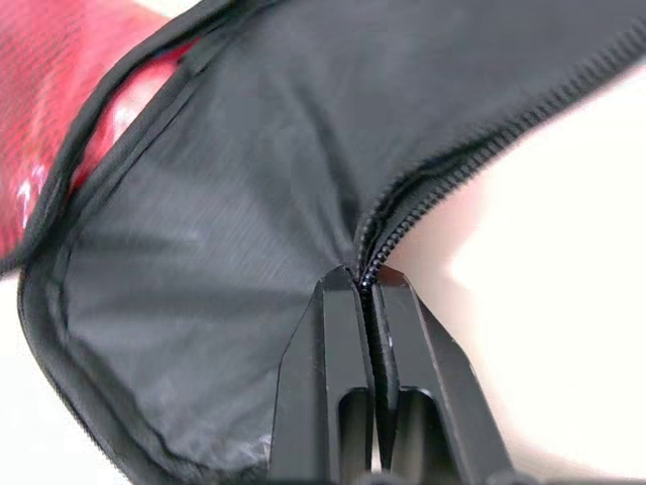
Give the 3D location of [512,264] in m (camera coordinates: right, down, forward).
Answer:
(0.047, 0.005, 0.096)

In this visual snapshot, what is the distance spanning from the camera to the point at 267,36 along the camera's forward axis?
0.443ft

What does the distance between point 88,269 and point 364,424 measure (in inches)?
4.55

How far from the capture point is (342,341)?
0.067 meters

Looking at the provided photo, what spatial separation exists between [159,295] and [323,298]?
6.6 centimetres

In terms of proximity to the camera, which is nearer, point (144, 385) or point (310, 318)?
point (310, 318)

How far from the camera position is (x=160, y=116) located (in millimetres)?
142

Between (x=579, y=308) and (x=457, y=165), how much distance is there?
0.148 feet

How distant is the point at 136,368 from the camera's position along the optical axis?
0.388ft

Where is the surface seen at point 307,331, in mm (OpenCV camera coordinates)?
(-2, 16, 70)

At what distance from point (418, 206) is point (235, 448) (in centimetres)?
7.6

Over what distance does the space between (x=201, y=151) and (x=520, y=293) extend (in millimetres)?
102

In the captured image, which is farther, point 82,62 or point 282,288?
point 82,62

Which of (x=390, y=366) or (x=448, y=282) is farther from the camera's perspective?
(x=448, y=282)

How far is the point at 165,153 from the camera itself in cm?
13.6

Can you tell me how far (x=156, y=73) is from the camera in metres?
0.145

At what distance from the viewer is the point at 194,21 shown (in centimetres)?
14.3

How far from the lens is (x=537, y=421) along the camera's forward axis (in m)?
0.087

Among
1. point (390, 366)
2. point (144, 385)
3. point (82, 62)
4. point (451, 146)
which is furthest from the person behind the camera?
point (82, 62)

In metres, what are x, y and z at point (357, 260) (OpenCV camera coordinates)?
(0.009, 0.004, 0.086)

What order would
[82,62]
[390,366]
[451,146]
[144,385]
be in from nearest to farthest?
1. [390,366]
2. [451,146]
3. [144,385]
4. [82,62]

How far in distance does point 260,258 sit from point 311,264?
0.015 meters

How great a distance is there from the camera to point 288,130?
118mm
